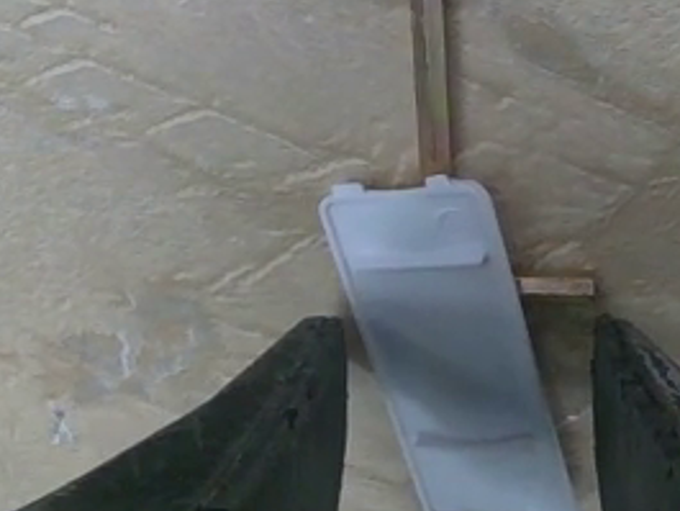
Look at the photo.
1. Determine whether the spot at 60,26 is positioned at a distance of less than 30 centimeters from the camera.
Yes.
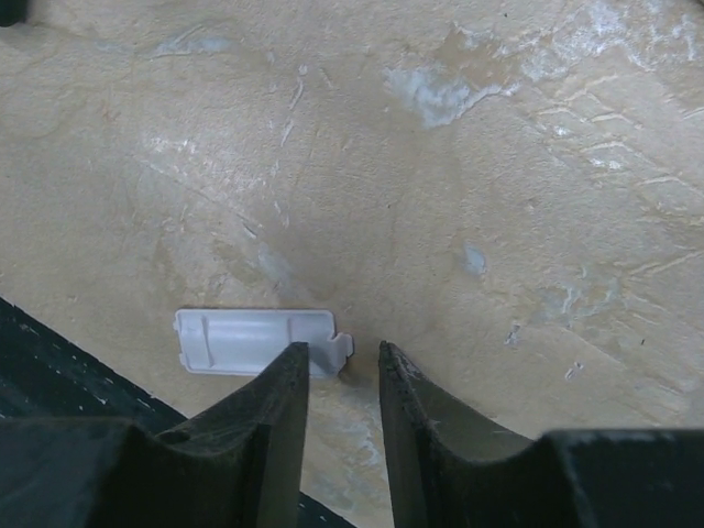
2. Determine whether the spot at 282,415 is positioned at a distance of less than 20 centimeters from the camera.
Yes.
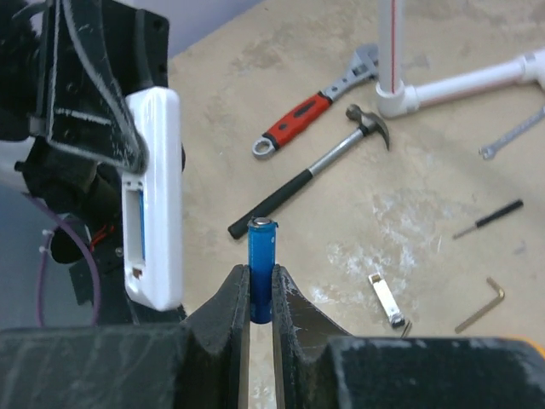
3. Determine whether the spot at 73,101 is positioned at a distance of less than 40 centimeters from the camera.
Yes.
